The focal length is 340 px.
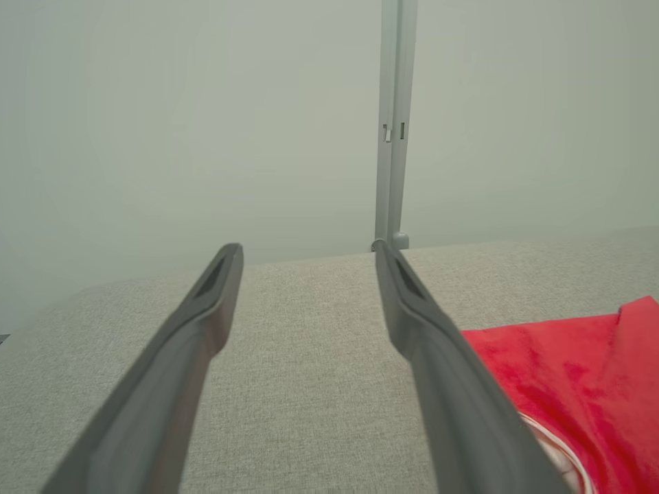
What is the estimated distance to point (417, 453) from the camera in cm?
23.1

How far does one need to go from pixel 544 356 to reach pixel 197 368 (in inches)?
10.31

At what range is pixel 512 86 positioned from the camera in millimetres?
726

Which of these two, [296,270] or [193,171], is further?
[193,171]

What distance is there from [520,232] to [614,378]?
73.8 centimetres

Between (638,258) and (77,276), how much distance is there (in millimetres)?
1020

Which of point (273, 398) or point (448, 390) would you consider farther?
point (273, 398)

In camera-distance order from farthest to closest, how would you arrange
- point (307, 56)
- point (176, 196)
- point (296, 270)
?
point (176, 196)
point (307, 56)
point (296, 270)

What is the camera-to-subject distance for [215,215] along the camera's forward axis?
724 millimetres

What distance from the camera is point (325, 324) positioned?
34.1 centimetres

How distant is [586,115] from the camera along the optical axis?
78.2 centimetres

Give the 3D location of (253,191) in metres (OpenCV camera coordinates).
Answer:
(-0.163, -0.121, 0.717)

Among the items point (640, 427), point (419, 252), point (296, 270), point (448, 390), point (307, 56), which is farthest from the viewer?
point (307, 56)

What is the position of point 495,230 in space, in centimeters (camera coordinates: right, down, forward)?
(41.3, -4.3, 87.8)

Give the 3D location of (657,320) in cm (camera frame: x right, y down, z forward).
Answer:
(24.7, 5.6, 26.6)

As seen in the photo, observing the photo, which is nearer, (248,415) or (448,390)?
(448,390)

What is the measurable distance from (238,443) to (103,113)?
2.135 ft

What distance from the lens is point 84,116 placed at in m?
0.59

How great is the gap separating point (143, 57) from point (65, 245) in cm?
43.8

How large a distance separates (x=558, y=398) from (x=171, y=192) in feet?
2.29

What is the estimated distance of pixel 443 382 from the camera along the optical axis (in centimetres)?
7.1

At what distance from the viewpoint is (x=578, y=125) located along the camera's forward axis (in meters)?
0.79

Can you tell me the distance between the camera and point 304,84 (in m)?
0.65
